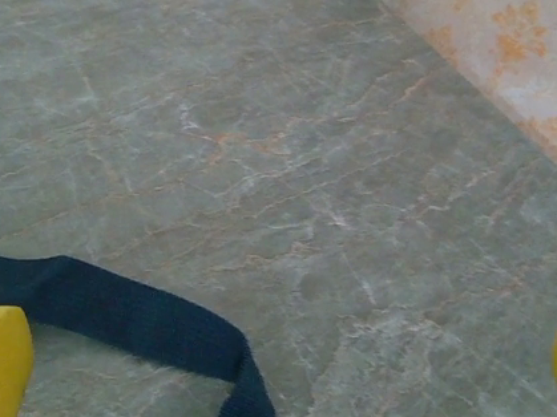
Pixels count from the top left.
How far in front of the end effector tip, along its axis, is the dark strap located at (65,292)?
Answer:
7.8cm
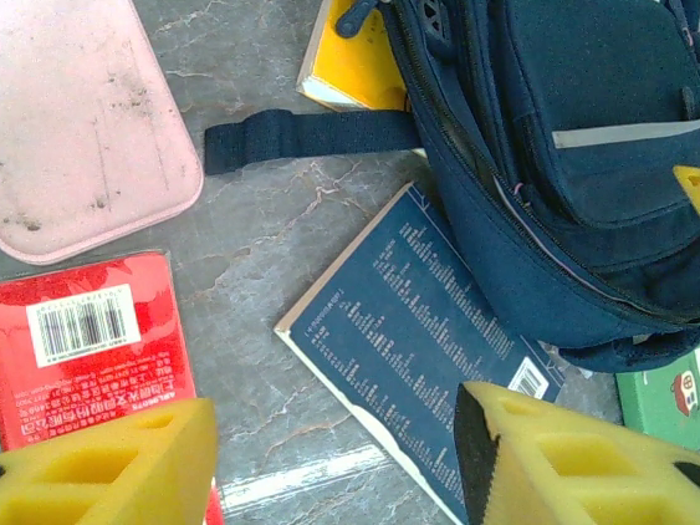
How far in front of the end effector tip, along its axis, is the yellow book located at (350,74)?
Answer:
22.2cm
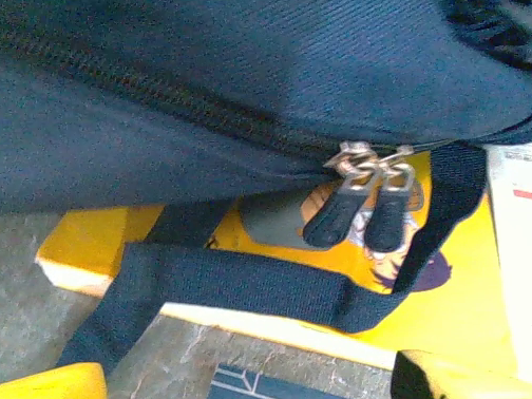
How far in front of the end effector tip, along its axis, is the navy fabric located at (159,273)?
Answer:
6.6cm
